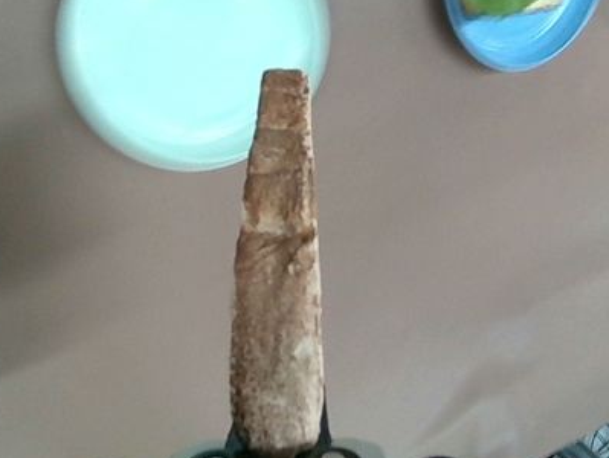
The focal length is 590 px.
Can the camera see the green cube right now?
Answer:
no
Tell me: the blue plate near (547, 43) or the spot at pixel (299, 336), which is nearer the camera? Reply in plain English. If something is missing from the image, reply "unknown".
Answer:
The spot at pixel (299, 336), I think.
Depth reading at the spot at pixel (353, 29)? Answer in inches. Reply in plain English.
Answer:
I'd estimate 20.5 inches.
